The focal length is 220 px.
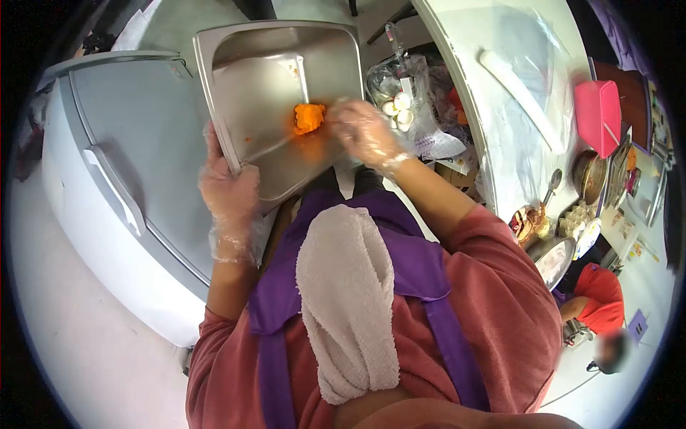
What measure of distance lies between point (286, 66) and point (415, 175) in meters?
0.357

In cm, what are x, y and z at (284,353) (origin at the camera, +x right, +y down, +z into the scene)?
(-5.3, 11.2, 15.3)

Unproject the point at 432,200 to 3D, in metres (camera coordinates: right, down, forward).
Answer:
(0.132, -0.031, 0.322)

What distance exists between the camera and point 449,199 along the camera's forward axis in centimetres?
31.7

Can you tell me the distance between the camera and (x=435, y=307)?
171mm

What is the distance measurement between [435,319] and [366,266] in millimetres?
78

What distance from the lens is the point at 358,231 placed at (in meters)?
0.189

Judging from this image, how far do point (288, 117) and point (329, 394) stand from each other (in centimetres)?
49.0

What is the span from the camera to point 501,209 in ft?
1.476

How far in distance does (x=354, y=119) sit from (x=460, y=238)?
23.8cm

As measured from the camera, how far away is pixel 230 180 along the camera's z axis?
21.7 cm

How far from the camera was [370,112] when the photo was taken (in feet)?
1.008

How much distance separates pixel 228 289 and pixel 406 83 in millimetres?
609

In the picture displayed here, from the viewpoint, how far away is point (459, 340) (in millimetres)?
142

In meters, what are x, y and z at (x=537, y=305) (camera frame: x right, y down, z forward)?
(0.183, 0.082, 0.138)

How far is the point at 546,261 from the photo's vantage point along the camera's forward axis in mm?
508

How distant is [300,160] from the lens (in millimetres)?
484
